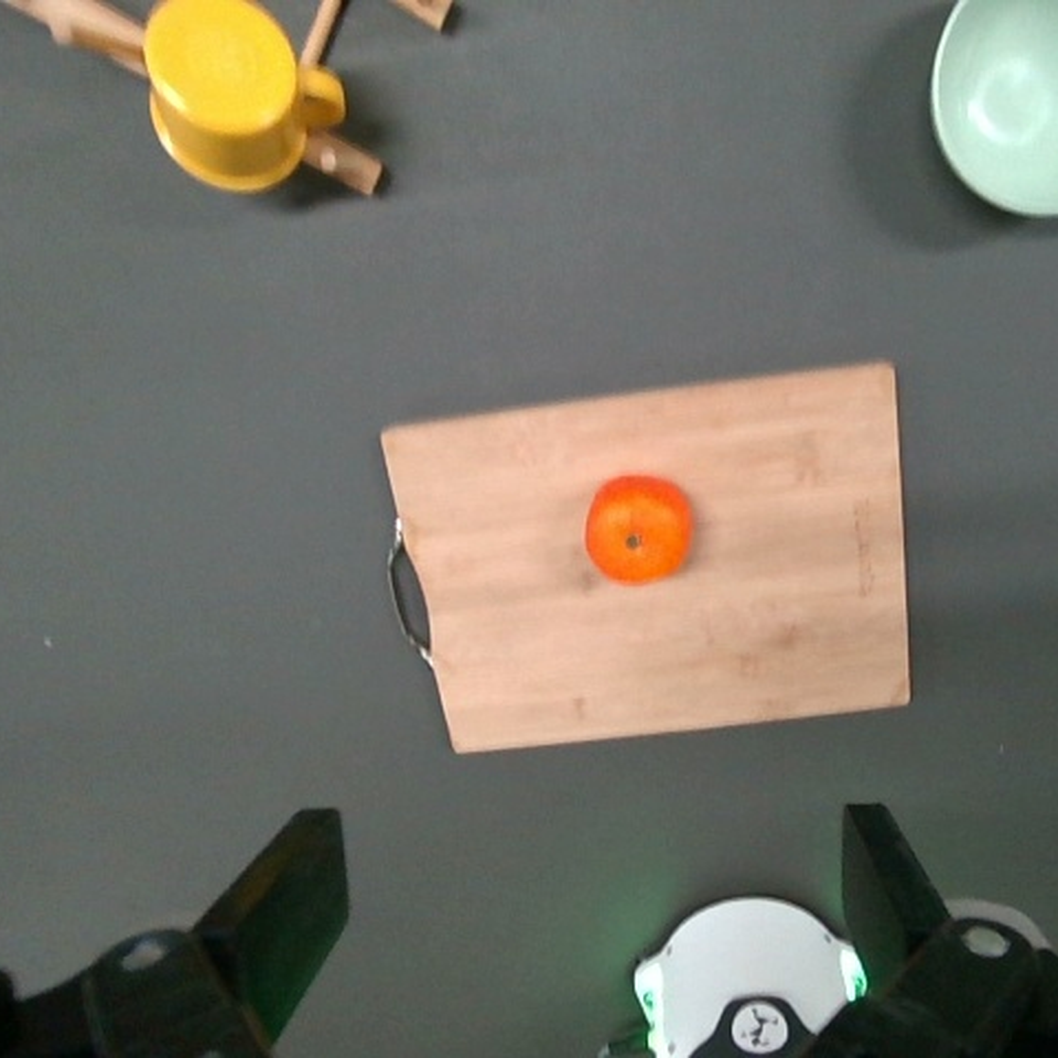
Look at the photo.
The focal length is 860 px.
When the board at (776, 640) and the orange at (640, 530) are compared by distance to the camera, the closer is the orange.
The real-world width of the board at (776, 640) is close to 32.5 centimeters.
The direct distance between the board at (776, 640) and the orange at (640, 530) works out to 14.5 centimeters.
